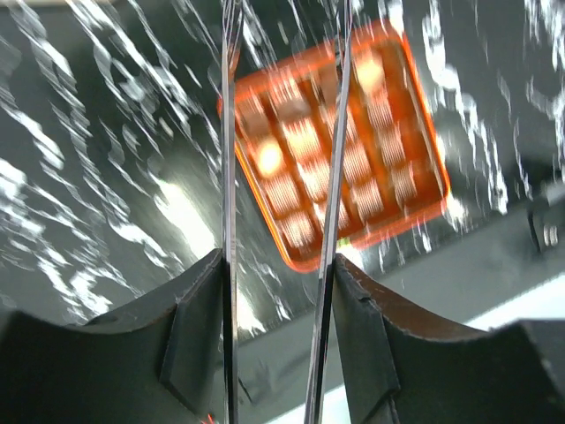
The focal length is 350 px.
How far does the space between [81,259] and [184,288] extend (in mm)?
347

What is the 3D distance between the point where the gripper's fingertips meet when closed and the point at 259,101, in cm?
24.5

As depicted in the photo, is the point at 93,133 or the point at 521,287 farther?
the point at 521,287

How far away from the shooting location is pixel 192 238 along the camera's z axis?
1.277ft

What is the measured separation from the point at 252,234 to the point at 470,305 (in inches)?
11.65

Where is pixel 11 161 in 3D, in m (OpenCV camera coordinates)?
(-0.282, -0.056, 0.353)

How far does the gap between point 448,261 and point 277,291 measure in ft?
0.70

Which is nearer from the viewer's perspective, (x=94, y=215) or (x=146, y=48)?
(x=146, y=48)

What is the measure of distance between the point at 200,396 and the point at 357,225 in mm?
298

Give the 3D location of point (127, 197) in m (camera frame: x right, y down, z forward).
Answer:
(-0.170, -0.019, 0.372)

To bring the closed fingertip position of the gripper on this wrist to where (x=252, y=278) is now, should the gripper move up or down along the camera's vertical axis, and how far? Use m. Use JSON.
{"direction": "down", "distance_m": 0.055}

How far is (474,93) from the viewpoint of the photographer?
387 mm

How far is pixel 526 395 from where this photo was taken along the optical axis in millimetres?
36

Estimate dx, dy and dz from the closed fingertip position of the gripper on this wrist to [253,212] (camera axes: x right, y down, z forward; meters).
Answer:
(-0.032, -0.022, 0.241)

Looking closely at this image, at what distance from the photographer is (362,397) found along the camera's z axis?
9.0 cm

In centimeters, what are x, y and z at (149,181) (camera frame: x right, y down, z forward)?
(-14.5, -3.6, 37.2)

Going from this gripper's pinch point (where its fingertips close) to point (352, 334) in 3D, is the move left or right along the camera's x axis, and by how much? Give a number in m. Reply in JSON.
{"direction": "right", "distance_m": 0.022}

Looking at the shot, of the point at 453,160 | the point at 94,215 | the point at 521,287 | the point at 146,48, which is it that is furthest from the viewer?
the point at 521,287

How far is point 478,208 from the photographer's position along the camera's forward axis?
0.42 metres

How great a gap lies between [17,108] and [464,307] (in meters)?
0.56

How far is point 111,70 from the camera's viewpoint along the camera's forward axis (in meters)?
0.34

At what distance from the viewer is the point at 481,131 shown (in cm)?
39.7

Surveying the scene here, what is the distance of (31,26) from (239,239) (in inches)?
11.56

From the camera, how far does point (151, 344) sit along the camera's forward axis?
61mm

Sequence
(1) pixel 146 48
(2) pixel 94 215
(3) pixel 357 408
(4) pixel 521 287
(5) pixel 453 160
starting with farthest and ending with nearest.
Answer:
(4) pixel 521 287 → (5) pixel 453 160 → (2) pixel 94 215 → (1) pixel 146 48 → (3) pixel 357 408

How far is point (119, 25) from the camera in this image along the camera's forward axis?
338 mm
